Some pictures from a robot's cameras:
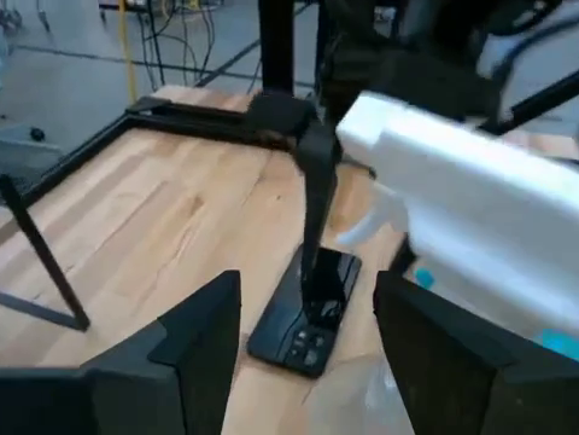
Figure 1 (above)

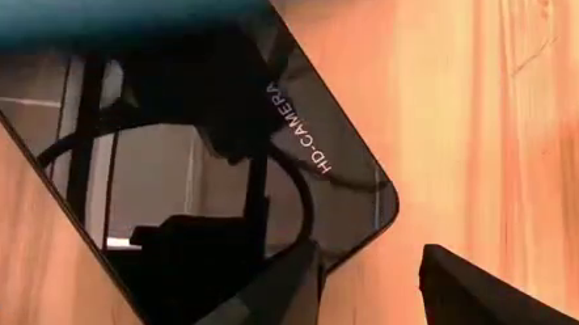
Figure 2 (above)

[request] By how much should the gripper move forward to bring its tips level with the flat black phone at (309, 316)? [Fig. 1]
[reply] roughly 236 mm
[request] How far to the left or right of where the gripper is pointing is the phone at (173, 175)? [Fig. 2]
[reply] left 48 mm
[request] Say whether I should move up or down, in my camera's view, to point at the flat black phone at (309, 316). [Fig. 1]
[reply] down
